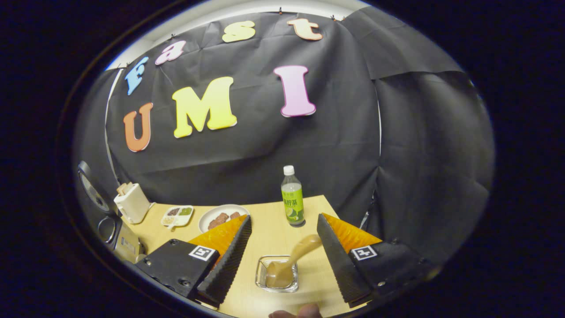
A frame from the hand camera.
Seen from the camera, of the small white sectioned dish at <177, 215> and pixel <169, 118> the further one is pixel <169, 118>.
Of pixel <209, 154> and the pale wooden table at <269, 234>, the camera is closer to the pale wooden table at <269, 234>.
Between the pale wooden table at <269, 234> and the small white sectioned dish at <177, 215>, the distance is 430 mm.
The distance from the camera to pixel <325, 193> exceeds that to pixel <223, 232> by 670 mm.
